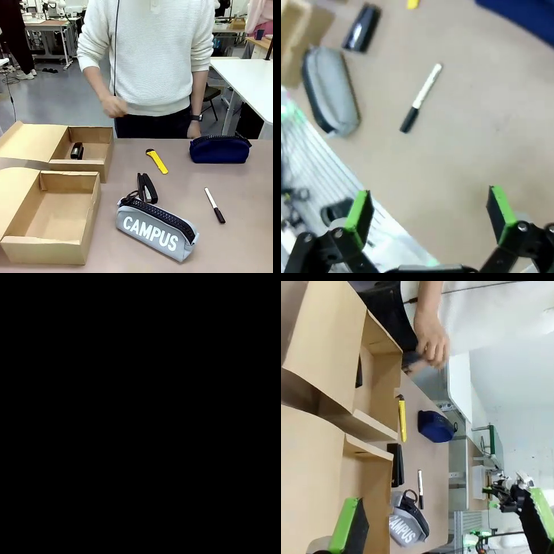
Report the depth difference of the surface at (429, 492) with respect to the surface at (332, 406). Use millimetres.
531mm
Checking: how far is the boxes located at (299, 462) from my camera right now? Use millimetres.
352mm
How far apart, point to point, are the boxes located at (299, 462) and the surface at (381, 396)? Use millimetres.
372mm
What's the range from the camera to the surface at (375, 524)? Use millimetres.
571mm
How far away from the viewer does the surface at (363, 480) sit? Use millimetres.
612mm
Depth estimate for the surface at (381, 396), please. Use millimetres.
700mm
